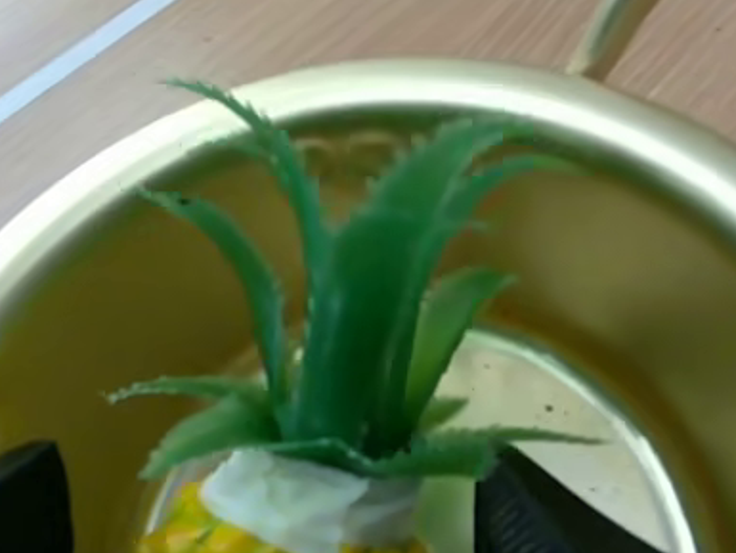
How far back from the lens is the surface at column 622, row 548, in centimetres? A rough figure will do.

8cm.

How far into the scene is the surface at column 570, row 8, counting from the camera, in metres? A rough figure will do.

0.24m.

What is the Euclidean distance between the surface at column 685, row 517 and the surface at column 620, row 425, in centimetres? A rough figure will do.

2cm.

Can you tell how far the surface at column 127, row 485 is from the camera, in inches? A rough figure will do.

7in.

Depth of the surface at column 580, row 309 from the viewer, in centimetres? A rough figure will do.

16cm.

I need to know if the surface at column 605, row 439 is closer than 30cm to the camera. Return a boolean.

True

